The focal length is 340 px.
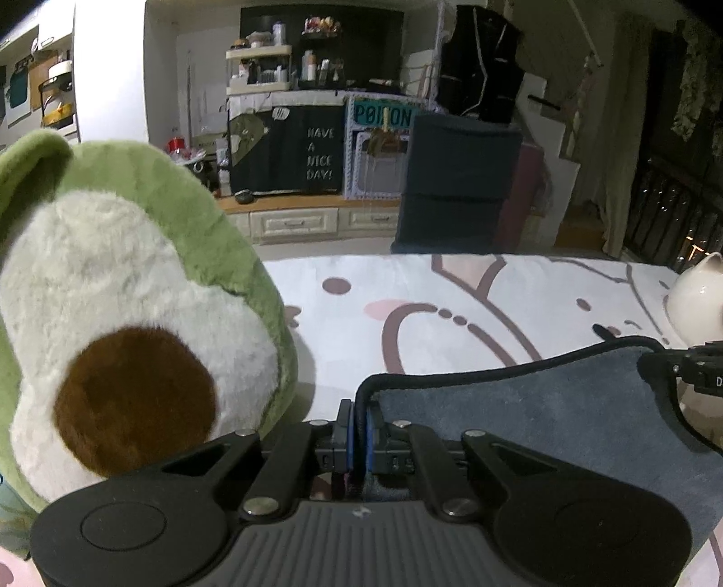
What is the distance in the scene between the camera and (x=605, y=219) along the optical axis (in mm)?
2180

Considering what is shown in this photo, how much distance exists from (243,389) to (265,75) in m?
1.803

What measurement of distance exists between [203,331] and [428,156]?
876 mm

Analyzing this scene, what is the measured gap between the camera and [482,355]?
24.1 cm

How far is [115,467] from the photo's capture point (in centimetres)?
9.9

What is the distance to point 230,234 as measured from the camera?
14.6 cm

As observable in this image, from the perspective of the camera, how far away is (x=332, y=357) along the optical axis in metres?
0.229

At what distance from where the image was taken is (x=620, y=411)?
0.630ft

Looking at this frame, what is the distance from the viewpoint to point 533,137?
1.595 metres

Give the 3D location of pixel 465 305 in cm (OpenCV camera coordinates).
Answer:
(9.2, -2.1, 28.4)

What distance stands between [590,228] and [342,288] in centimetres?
277.1

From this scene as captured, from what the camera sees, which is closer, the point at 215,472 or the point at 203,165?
the point at 215,472

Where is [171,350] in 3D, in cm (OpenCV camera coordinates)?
(-7.2, 0.8, 11.5)

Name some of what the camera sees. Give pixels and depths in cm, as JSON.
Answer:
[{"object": "green avocado plush", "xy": [122, 316], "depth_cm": 10.2}, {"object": "bed cover", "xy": [452, 307], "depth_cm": 28.0}, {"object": "grey-blue towel", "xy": [542, 407], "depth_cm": 19.6}]

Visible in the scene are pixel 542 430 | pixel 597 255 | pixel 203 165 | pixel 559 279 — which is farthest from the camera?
pixel 597 255

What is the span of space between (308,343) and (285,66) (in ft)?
5.743

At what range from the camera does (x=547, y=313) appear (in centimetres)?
28.8

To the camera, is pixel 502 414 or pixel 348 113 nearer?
pixel 502 414
